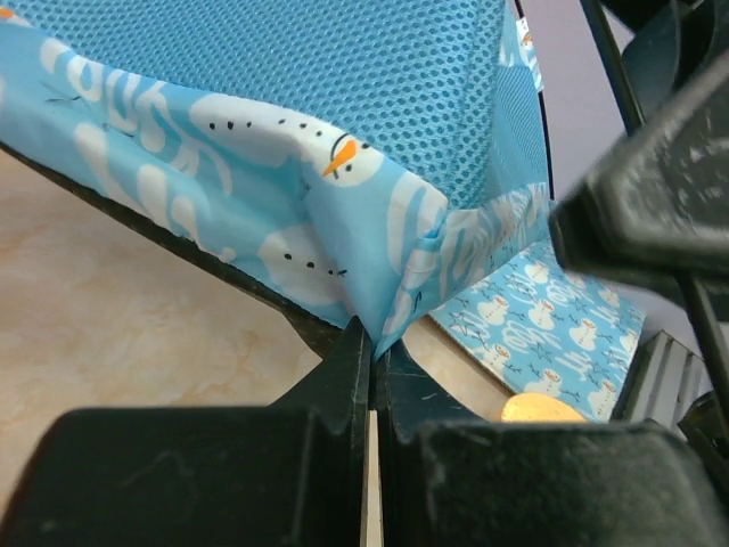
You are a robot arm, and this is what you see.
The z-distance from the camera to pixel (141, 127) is 5.3 in.
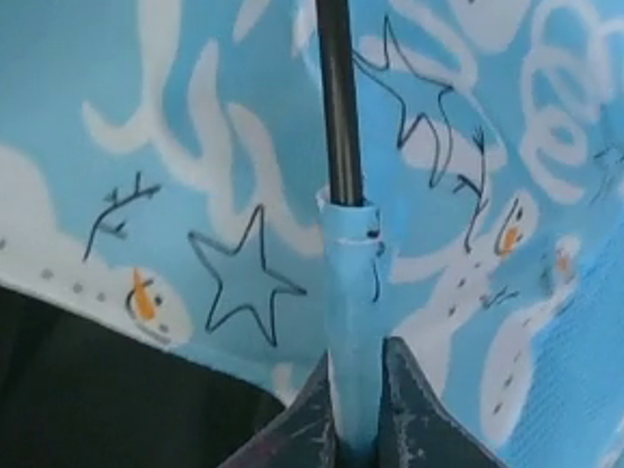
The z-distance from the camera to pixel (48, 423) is 12.6 in.
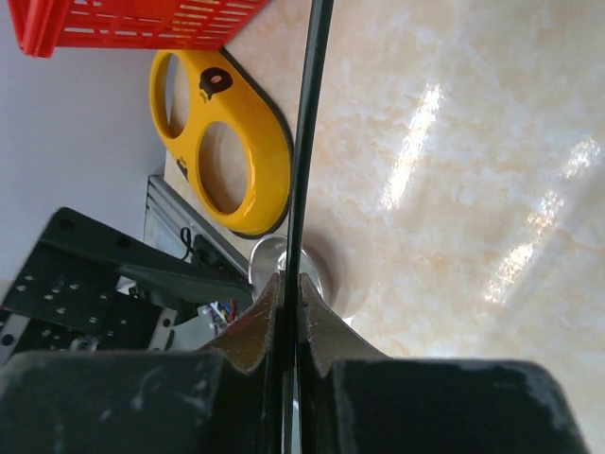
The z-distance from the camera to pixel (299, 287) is 4.9 in.
